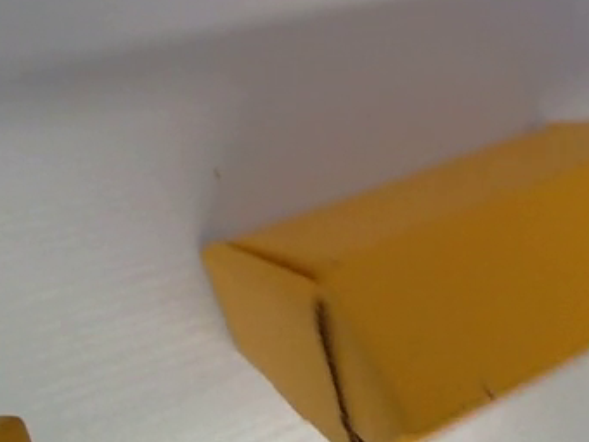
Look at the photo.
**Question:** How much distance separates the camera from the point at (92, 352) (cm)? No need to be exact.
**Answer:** 22

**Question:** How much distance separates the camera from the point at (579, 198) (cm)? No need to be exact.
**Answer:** 15

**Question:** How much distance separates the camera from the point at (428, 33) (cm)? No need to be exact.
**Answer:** 26

